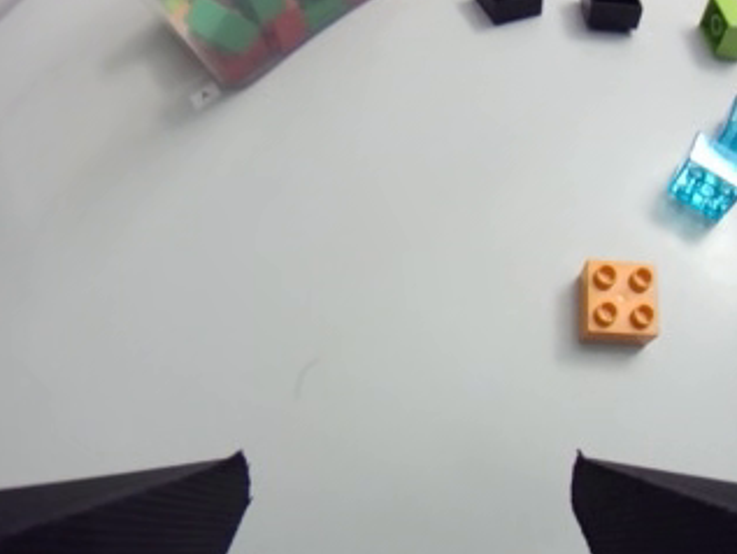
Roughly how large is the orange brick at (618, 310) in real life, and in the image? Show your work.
Actual size ≈ 3.4 cm
Endpoints: (618, 261), (618, 343)
Size in the image = 343 - 261 = 82 px
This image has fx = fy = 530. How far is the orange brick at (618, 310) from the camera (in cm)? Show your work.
Depth = focal length × actual size / size in the image = 530 × 3.4 / 82 = 22.0 cm
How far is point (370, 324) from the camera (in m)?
0.236
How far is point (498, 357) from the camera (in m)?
0.225
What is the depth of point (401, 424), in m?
0.224
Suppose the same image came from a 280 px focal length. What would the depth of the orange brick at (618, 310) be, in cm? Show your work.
Depth = focal length × actual size / size in the image = 280 × 3.4 / 82 = 11.6 cm
